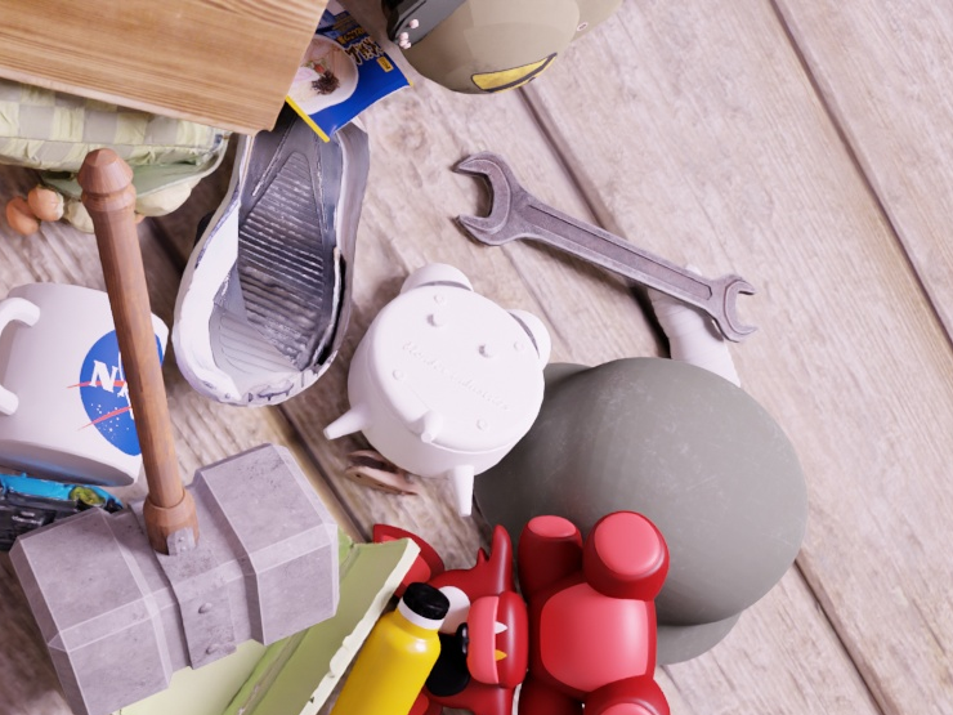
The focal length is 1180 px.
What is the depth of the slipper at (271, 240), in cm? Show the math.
Edges: (299, 116), (235, 406)
Real size across the view: about 19.1 cm
Apparent size = sqrt((299 - 235)^2 + (406 - 116)^2) = 297 px
Depth = focal length * real size / apparent size = 1180 * 19.1 / 297 = 75.9 cm
